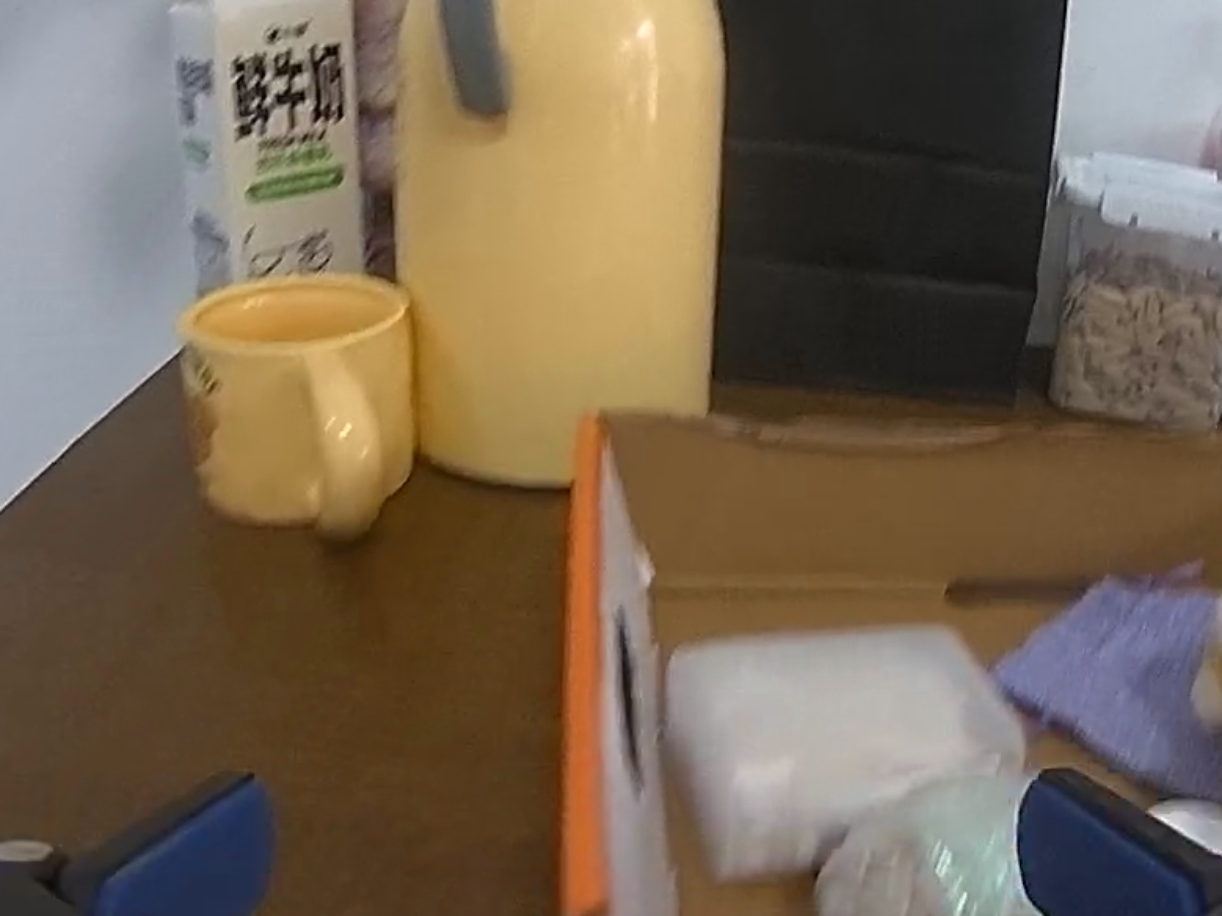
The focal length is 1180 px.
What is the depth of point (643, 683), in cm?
34.4
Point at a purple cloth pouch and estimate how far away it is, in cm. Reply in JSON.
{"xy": [1111, 670], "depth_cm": 36.4}
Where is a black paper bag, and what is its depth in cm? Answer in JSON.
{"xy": [883, 71], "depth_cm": 54.2}
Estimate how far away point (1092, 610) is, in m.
0.398
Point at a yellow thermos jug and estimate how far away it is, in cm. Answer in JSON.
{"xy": [554, 148], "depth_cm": 43.0}
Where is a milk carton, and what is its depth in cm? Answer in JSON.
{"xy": [272, 137], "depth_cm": 51.7}
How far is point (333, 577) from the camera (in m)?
0.423
